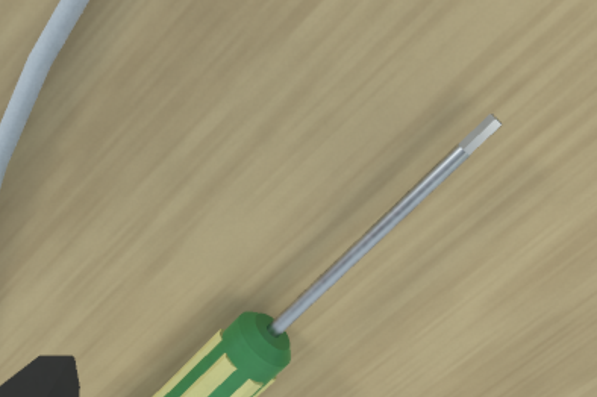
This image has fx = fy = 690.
Operator: How much must you move, and which ways, to put your fingers on pixel (584, 131) (inches)?
Robot: 2.4 inches to the right, 1.0 inches up, 2.4 inches forward
Operator: In the gripper frame, how far must I translate up or down so I'm aligned with pixel (315, 388) (inches)?
Robot: 2.2 inches down
Operator: Along the approach direction, how far must the gripper still advance to reach the screwdriver (inches)?
Robot: 1.7 inches
Operator: Is pixel (315, 388) still farther away than 0.98 inches along the line the tool tip is pointing? (Y/N)
Robot: Y
